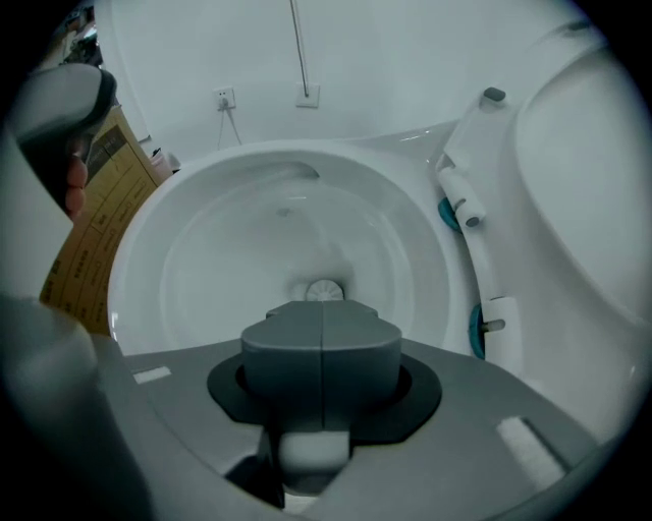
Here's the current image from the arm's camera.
Question: depth from camera for the point at (x=391, y=221)
Report lengths in cm. Digits only.
Answer: 22.1

Question: depth from camera for the point at (x=396, y=250)
Report lengths in cm. Digits only.
Answer: 21.4

Question: depth from camera for the point at (x=442, y=171)
Report lengths in cm. Digits only.
Answer: 16.3

Question: depth from camera for the point at (x=327, y=385)
Report lengths in cm. Digits only.
Answer: 6.9

Question: depth from camera for the point at (x=269, y=159)
Report lengths in cm. Digits only.
Answer: 19.5

